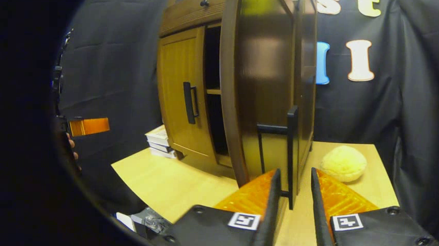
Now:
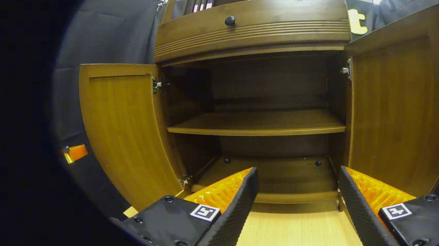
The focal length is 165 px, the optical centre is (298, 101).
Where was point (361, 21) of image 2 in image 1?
[375, 4]
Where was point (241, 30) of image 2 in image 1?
[211, 9]
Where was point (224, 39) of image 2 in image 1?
[199, 17]
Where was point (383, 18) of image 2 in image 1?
[399, 2]
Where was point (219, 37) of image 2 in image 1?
[197, 16]
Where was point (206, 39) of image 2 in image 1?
[189, 18]
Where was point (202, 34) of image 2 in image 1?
[188, 14]
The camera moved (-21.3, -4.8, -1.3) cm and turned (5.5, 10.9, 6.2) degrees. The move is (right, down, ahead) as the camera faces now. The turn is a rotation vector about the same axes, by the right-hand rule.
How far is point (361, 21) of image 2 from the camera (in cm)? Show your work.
Same point in image 1: (375, 4)
Lens distortion: too large to triangulate
Estimated depth: about 110.2 cm
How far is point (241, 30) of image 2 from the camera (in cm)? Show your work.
Same point in image 1: (211, 9)
Lens distortion: too large to triangulate
Estimated depth: about 34.4 cm
